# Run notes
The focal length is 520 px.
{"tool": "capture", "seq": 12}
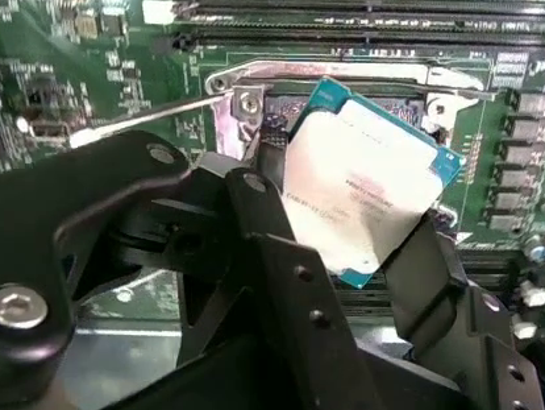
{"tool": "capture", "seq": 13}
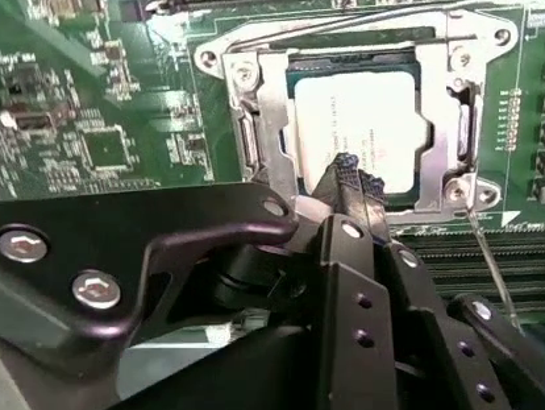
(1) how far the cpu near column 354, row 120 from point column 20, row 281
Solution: 12.5 cm
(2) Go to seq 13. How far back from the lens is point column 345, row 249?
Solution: 10.8 cm
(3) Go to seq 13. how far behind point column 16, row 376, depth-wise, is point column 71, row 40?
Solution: 11.3 cm
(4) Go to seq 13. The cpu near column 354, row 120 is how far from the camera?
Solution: 17.2 cm
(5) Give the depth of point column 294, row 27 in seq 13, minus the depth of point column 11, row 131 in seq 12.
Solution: -4.8 cm
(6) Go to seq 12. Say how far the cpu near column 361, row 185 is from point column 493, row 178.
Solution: 9.4 cm
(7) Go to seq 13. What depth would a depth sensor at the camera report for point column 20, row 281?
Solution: 6.8 cm
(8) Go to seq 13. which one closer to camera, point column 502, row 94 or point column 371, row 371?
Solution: Point column 371, row 371
